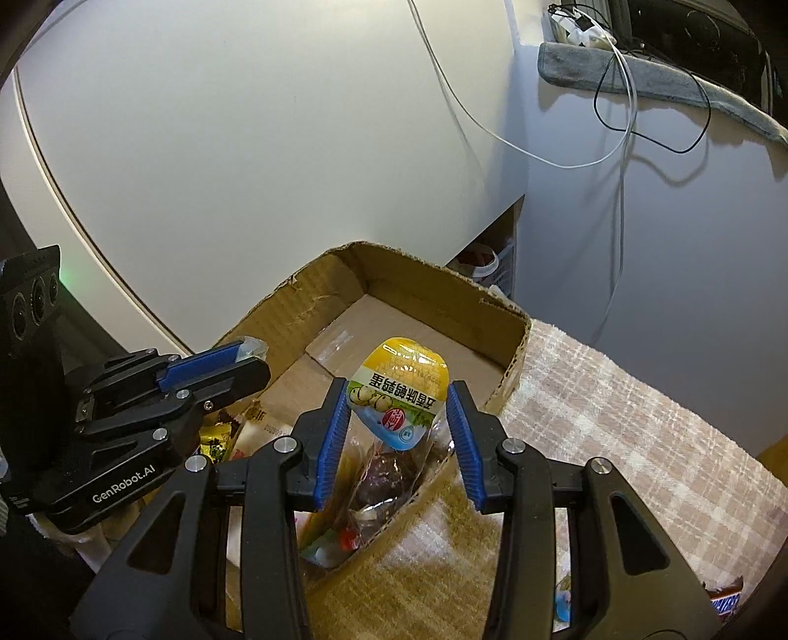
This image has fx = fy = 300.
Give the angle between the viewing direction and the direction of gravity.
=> 41°
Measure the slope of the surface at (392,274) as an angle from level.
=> 88°
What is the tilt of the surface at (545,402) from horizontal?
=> 0°
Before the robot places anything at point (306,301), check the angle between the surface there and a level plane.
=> 76°
